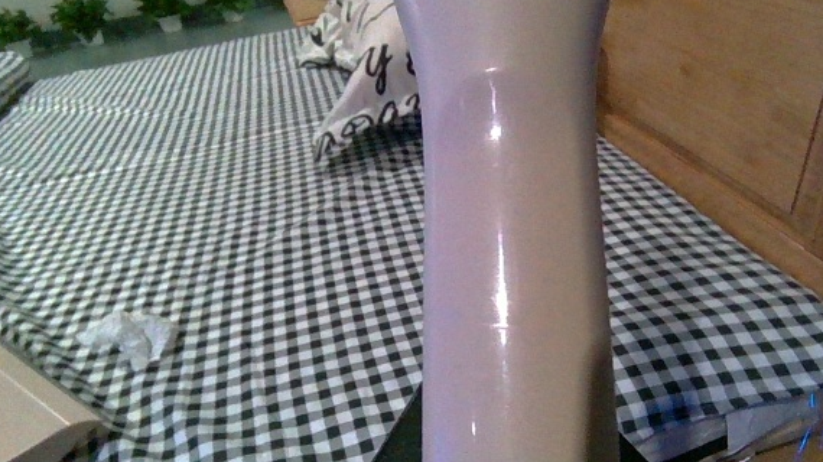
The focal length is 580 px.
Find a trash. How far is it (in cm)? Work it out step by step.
Pixel: (137, 334)
Edge pixels: (100, 320), (163, 351)
Apparent span = sqrt((163 - 100)^2 + (351 - 320)^2) = 70 px
True span ≈ 6.3 cm
Depth = focal length * true span / apparent span = 580 * 6.3 / 70 = 52.2 cm
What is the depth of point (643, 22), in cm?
66.2
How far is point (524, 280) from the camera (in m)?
0.070
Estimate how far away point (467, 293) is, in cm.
7.2
